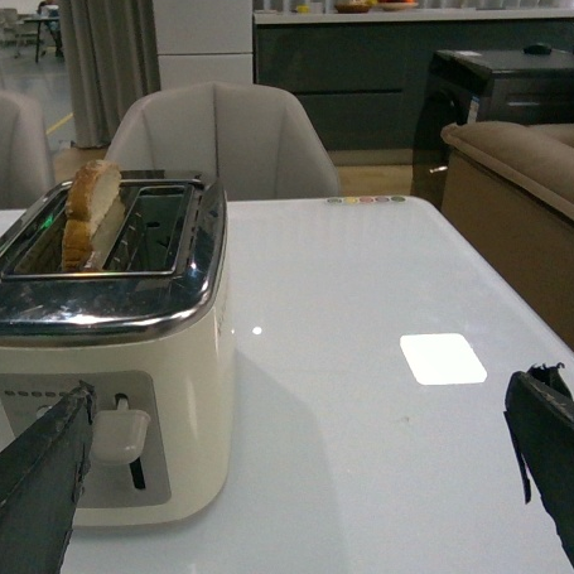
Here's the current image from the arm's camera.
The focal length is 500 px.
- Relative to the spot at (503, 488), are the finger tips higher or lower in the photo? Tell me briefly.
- The finger tips are higher in the photo.
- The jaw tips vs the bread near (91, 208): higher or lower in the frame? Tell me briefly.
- The jaw tips are lower in the frame.
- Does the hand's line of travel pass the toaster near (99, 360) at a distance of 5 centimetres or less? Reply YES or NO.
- NO
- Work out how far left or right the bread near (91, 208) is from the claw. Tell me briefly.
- 10.5 centimetres left, approximately.
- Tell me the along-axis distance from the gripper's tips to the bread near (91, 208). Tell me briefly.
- About 22.9 centimetres.
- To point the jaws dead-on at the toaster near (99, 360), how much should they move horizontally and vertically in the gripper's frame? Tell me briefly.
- Move 7.8 centimetres left and 9.2 centimetres down.
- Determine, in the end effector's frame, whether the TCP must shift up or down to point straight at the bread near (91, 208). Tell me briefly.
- Go down.
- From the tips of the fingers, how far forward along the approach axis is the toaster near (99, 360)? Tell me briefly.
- 12.0 centimetres ahead.
